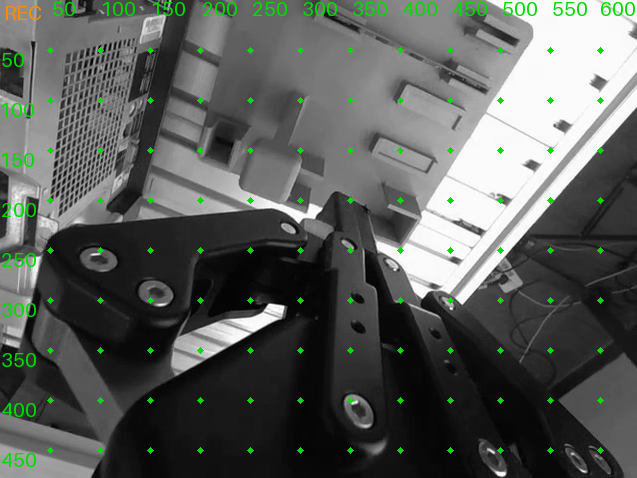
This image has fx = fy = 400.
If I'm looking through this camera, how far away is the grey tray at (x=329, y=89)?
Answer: 32.4 cm
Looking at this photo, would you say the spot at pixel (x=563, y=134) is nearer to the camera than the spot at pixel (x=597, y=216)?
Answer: yes
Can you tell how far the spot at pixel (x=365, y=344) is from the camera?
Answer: 8.2 cm
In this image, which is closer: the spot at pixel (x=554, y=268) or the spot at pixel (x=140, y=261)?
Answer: the spot at pixel (x=140, y=261)
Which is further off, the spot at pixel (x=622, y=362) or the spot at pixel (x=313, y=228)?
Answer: the spot at pixel (x=622, y=362)
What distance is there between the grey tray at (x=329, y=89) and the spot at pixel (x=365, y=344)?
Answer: 28.2 cm
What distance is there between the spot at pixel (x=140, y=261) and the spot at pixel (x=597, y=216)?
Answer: 148.9 cm
